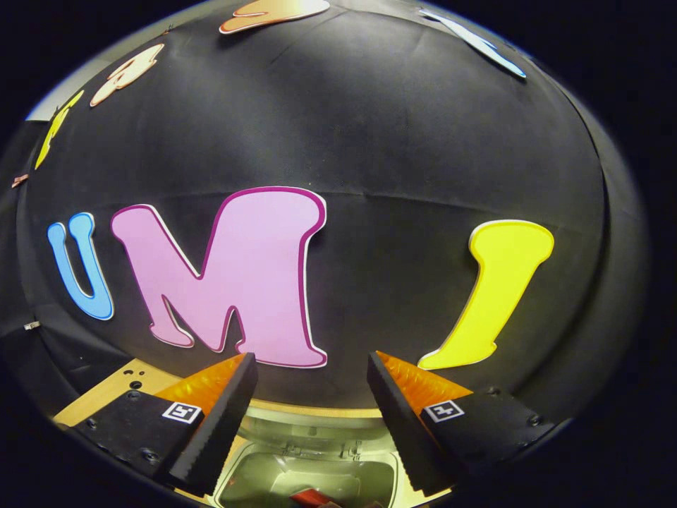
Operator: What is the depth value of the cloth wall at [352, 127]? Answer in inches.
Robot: 8.0 inches
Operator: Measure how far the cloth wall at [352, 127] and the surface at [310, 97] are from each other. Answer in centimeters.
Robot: 6.4 centimeters
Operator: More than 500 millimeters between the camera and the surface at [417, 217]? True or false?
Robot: false
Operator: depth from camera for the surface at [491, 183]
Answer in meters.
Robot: 0.210 meters
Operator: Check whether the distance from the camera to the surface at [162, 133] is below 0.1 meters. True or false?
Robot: false
